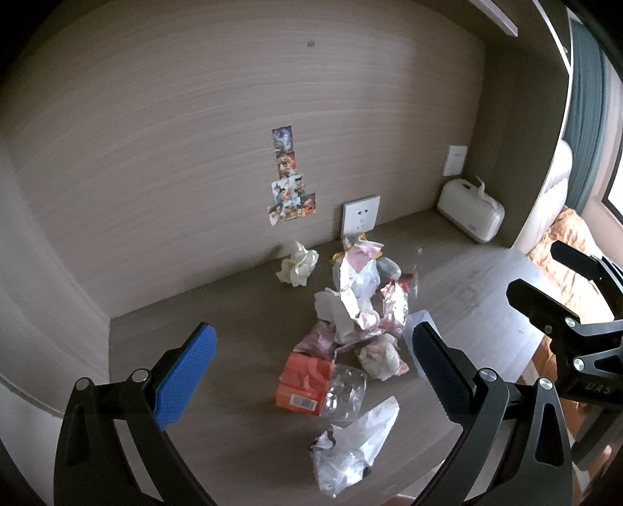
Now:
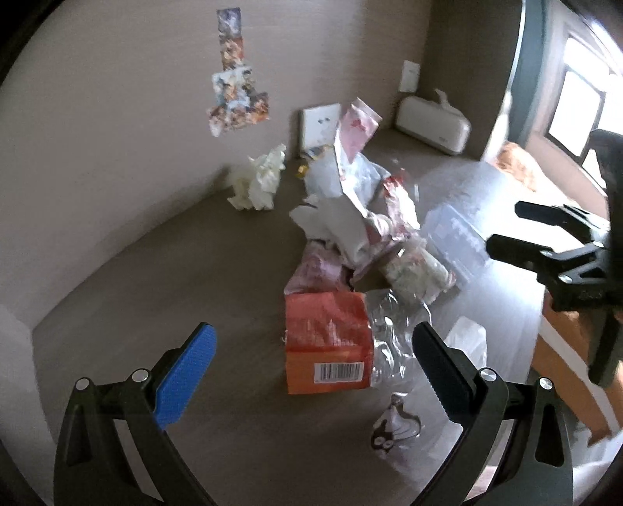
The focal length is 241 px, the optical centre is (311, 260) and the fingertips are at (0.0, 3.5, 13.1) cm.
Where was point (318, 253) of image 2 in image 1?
[321, 330]
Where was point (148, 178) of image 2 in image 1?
[220, 248]
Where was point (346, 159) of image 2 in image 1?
[354, 270]
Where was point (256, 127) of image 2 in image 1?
[304, 218]
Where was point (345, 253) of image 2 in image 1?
[337, 335]
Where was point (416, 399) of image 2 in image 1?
[342, 432]
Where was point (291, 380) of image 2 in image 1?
[278, 398]
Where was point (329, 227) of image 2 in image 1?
[333, 315]
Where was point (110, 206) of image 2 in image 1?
[190, 261]
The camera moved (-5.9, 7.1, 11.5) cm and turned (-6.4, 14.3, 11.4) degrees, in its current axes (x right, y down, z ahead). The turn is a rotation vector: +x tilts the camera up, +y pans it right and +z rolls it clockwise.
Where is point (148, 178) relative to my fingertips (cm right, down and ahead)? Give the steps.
In image 1: (220, 248)
Lens distortion: too large to triangulate
Depth by eye ~ 21.4 cm
Right of the camera ~ -18.3 cm
Down from the camera ~ -9.3 cm
From the fingertips = (right, down, depth) - fingertips = (-18.3, -9.3, 21.4) - (0.0, 3.5, 13.1) = (-18.3, -12.8, 8.3) cm
Would closing now pinch that exact spot? no
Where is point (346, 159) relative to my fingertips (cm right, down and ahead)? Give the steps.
In image 1: (354, 270)
Lens distortion: too large to triangulate
Depth by eye ~ 21.2 cm
Right of the camera ~ 3.4 cm
Down from the camera ~ -9.7 cm
From the fingertips = (right, down, depth) - fingertips = (3.4, -9.7, 21.2) - (0.0, 3.5, 13.1) = (3.4, -13.2, 8.1) cm
Would closing now pinch that exact spot? no
